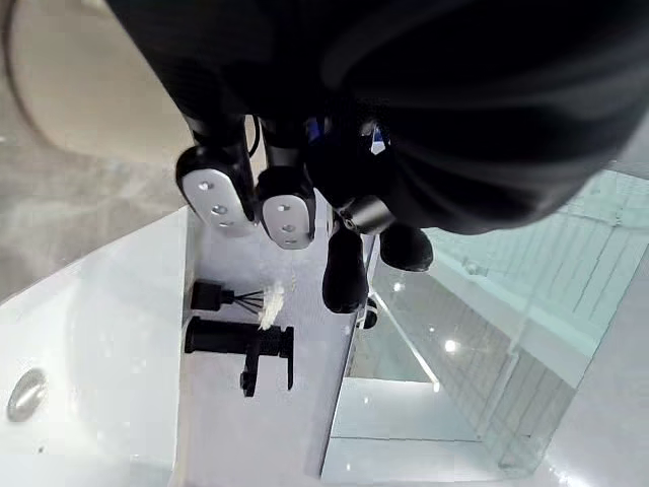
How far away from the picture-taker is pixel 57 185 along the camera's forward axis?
0.416ft

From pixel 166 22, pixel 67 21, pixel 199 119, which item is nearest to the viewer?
pixel 166 22

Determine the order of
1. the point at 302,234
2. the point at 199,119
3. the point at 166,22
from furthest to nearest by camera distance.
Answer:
1. the point at 302,234
2. the point at 199,119
3. the point at 166,22

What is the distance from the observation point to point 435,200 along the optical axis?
71 mm

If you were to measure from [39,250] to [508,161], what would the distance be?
176 millimetres

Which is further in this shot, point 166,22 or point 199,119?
point 199,119

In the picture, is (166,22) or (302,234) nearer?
(166,22)

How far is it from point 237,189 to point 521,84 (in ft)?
0.249

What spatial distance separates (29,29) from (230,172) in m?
0.133

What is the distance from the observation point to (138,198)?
181 millimetres

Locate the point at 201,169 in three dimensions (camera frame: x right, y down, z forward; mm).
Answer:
(-37, -23, 86)

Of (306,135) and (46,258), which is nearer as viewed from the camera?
(306,135)

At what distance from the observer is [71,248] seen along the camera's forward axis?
146 millimetres

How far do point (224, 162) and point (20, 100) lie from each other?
0.427 ft

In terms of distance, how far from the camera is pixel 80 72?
6.06 inches

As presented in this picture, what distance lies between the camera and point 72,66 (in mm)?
149

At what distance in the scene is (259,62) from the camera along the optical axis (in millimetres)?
60

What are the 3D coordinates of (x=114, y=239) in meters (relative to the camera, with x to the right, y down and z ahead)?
(-0.129, -0.008, 0.179)

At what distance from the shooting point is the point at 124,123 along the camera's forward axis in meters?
0.183

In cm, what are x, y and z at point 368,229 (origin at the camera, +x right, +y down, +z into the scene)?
(1.1, -0.7, 9.1)

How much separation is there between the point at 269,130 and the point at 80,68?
0.470 ft

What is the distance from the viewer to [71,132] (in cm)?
13.2

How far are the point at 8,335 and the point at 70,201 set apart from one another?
0.097 m
